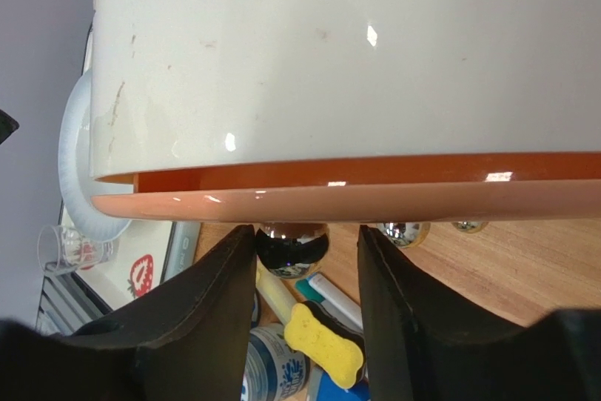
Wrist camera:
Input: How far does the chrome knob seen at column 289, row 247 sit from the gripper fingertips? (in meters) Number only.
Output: 0.014
